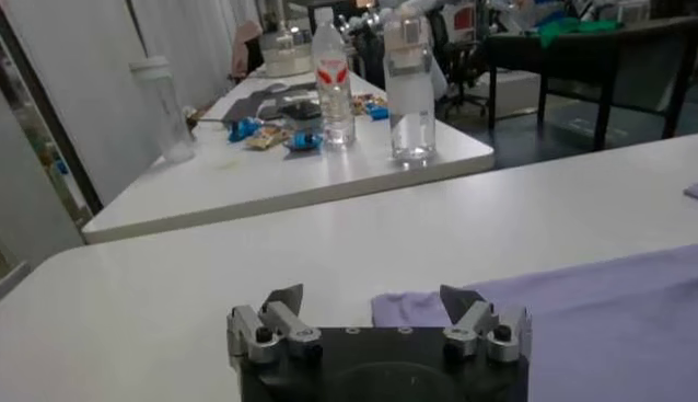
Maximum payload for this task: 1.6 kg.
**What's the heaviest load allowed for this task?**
The maximum payload is 1.6 kg.

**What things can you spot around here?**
I can see white tables, clear bottles, small colourful packets, a lavender cloth, a green cloth, a dark table and a black gripper.

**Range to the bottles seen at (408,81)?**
19.6 inches.

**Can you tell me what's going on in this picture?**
A robot gripper points over a white table with a piece of fabric on it, while another table behind holds clear bottles and small wrapped items in a cluttered room.

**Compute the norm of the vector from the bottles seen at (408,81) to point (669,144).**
13.6 inches.

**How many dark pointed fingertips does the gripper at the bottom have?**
The gripper has two dark pointed fingertips.

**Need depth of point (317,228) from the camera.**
15.7 inches.

